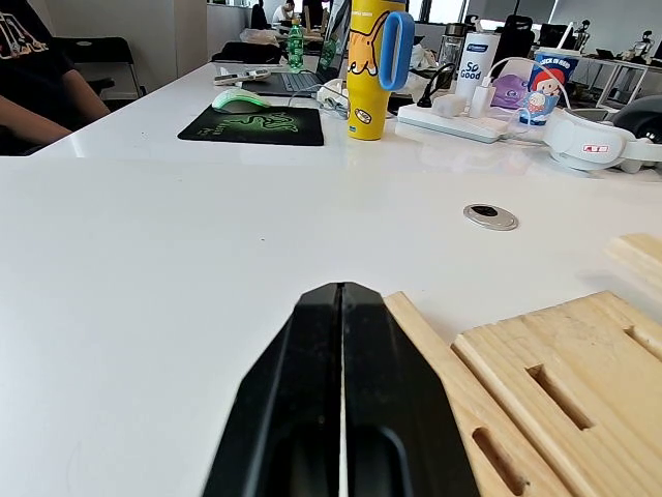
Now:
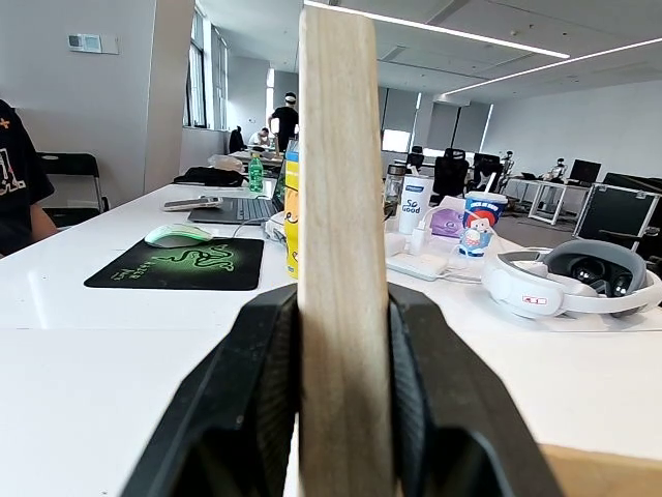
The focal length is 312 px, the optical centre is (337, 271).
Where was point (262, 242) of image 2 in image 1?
[316, 111]
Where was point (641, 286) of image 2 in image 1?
out of view
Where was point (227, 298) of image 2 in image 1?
[301, 151]
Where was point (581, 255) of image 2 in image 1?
[652, 113]
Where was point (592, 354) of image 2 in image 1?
[642, 196]
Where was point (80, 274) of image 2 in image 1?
[170, 132]
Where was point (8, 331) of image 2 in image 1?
[138, 163]
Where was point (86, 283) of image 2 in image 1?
[179, 136]
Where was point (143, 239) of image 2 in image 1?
[210, 105]
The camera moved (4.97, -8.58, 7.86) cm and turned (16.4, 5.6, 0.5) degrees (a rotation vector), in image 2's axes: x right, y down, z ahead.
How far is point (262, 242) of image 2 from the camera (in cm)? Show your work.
In image 1: (316, 111)
Lens distortion: small
With the camera's turn undone = (316, 111) rotated by (-16.4, -5.6, -0.5) degrees = (287, 211)
Disparity in y = 211 - 242 = -31 px
Pixels from centre = 211 - 271 = -60 px
Depth = (focal length * move down - pixels from centre * move ahead) / disparity = (312 * (-8.58) - (-60) * 7.86) / (-31) = (-2676.96 - (-471.6)) / (-31) = -2205.36 / (-31) = 71.1 cm
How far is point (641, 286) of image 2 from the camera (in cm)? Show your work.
In image 1: out of view, so can't triangulate
Estimated depth ≈ 49.2 cm
